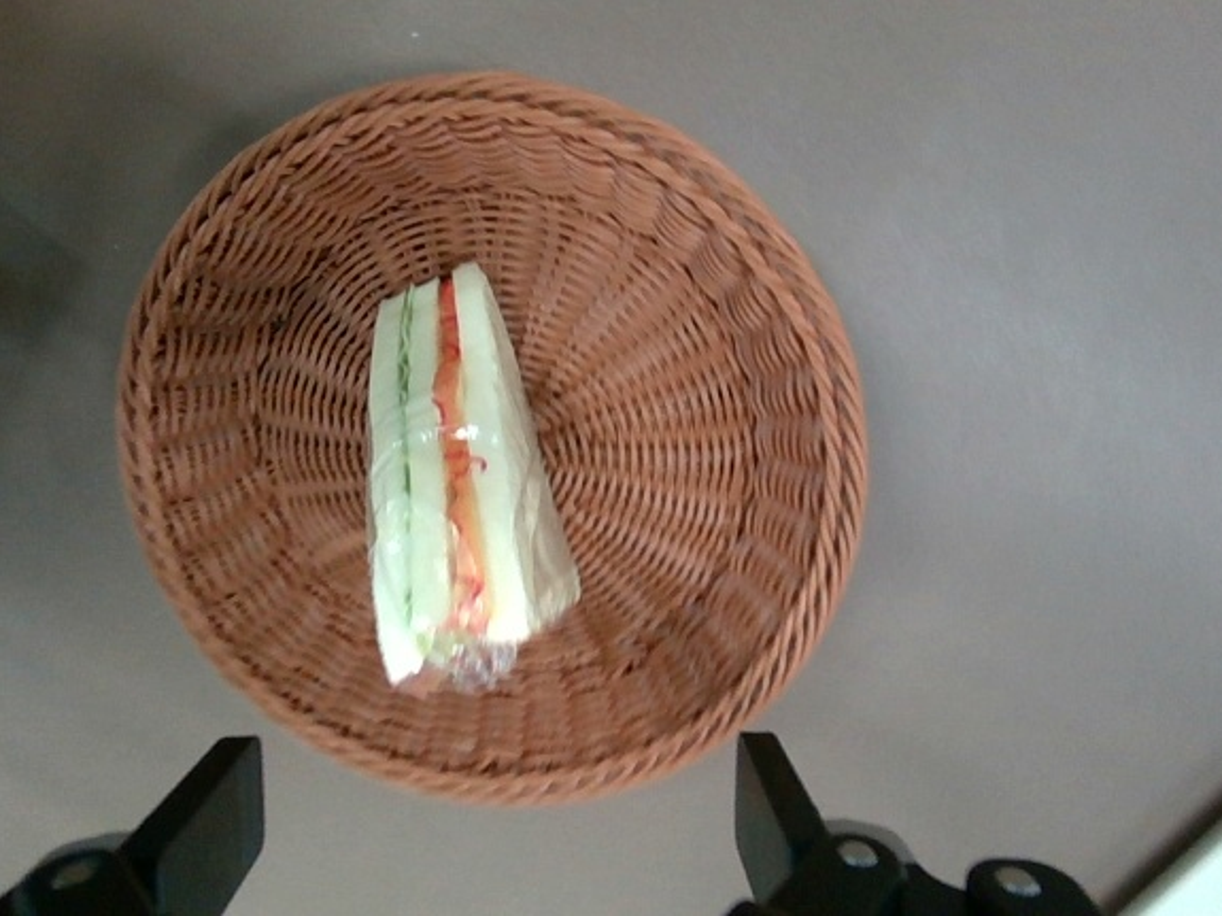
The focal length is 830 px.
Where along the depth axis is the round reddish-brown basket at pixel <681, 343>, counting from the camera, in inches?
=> 13.5 in
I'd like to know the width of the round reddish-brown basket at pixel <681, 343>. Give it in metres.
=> 0.289 m
